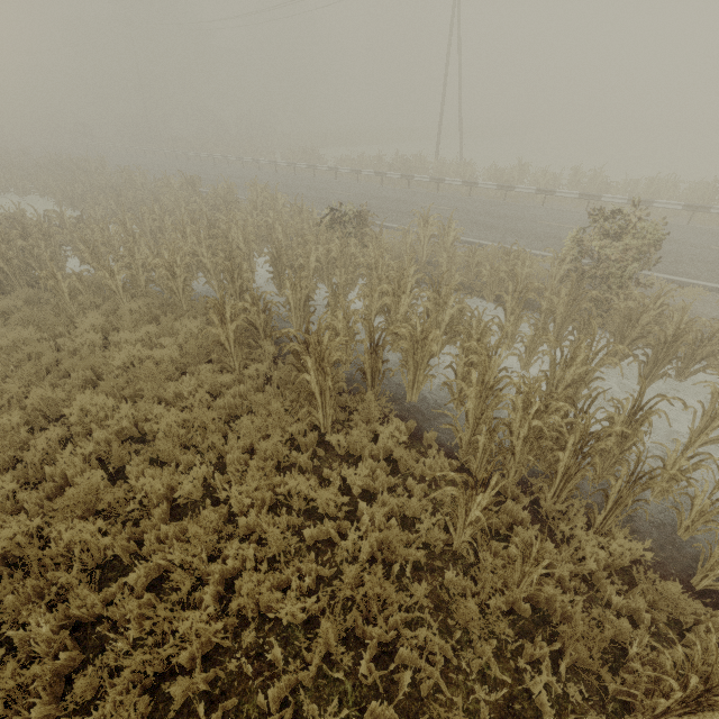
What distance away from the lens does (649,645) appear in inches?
152

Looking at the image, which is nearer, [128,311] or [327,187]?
[128,311]

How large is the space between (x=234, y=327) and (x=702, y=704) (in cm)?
711

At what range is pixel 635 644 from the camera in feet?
11.4

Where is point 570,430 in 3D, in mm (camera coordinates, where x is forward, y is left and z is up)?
(5195, -3044, -1031)

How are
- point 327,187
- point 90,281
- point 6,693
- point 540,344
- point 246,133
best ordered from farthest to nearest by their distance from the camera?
1. point 246,133
2. point 327,187
3. point 90,281
4. point 540,344
5. point 6,693

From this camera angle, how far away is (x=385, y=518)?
5.04m

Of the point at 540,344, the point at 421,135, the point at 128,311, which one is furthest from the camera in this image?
the point at 421,135

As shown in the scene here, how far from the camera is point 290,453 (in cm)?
600

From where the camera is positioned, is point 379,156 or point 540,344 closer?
point 540,344

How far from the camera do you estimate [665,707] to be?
2949 millimetres

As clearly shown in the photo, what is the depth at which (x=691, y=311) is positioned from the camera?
31.2 ft

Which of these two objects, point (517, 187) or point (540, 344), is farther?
point (517, 187)

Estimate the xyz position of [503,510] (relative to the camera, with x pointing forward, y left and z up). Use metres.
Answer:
(4.98, -2.00, -2.09)

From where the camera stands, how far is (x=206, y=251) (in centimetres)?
1122

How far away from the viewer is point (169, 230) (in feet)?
43.9

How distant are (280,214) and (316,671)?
14014mm

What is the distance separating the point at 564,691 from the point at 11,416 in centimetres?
866

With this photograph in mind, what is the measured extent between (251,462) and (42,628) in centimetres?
256

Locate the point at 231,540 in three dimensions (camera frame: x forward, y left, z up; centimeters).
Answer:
(443, 157, -224)

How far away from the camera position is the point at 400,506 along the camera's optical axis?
509 centimetres
